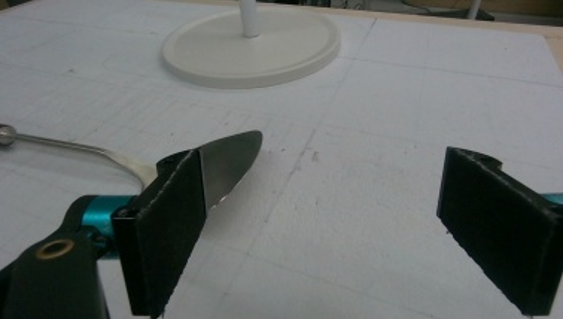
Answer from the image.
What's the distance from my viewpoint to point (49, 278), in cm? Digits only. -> 5.4
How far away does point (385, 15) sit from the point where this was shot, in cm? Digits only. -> 44.5
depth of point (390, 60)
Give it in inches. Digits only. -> 13.4
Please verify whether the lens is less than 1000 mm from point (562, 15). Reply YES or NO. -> NO
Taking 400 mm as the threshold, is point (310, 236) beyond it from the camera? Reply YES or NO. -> NO
